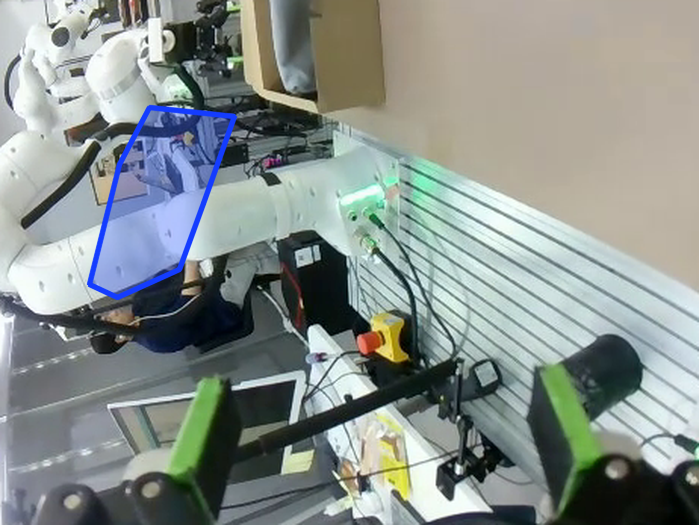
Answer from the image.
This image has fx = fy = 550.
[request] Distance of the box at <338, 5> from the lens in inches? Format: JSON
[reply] {"answer_in": 21.4}
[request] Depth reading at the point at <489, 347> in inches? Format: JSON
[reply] {"answer_in": 31.8}
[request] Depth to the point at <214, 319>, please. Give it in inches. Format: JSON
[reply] {"answer_in": 117.8}
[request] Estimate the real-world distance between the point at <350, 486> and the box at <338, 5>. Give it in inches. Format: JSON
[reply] {"answer_in": 41.3}
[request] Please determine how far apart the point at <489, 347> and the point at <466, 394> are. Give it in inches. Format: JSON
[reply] {"answer_in": 3.1}
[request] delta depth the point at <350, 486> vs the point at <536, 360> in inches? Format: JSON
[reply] {"answer_in": 19.7}
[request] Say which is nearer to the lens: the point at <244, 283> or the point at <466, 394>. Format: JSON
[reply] {"answer": "point at <466, 394>"}
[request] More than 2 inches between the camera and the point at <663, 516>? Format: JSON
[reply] {"answer": true}
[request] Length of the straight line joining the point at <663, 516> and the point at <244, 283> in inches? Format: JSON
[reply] {"answer_in": 116.2}
